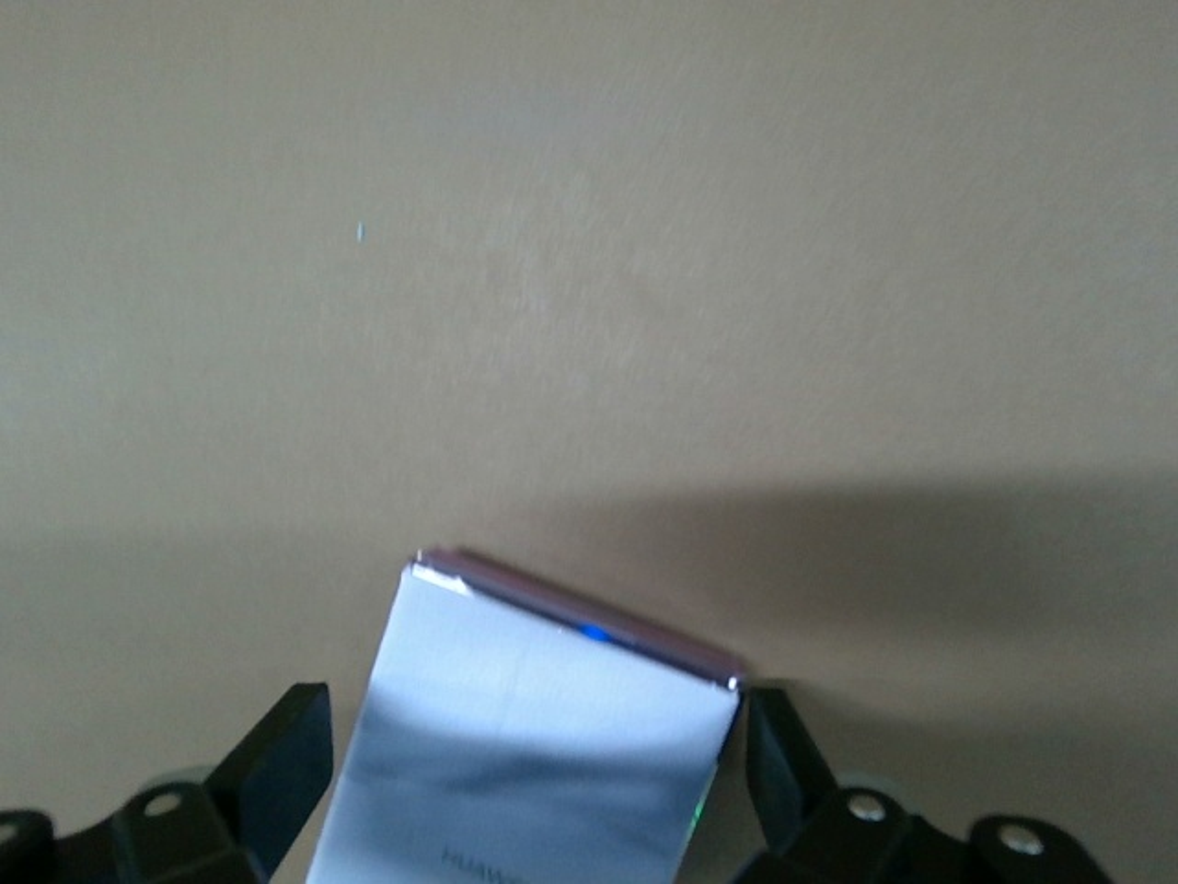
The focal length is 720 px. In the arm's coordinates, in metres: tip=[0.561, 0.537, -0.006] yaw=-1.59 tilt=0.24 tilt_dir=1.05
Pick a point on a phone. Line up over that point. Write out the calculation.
Phone: at (538, 741)
Going straight down, the gripper lands at: (546, 704)
Error right in the image: about 0.004 m
Error up in the image: about 0.001 m
Image right, in the arm's axes = (cos(yaw), sin(yaw)) = (cos(-1.59), sin(-1.59)) = (-0.019, -1.000)
Image up, in the arm's axes = (-sin(yaw), cos(yaw)) = (1.000, -0.019)
Move = error right * image right + error up * image up = 0.004 * (-0.019, -1.000) + 0.001 * (1.000, -0.019) = (0.001, -0.004) m
New position = tip + move = (0.561, 0.537) + (0.001, -0.004) = (0.562, 0.533) m
Length of the move = sqrt(0.001^2 + (-0.004)^2) = 0.004 m
Lined up before moving (within 0.02 m)? 0.004 < 0.02, so yes
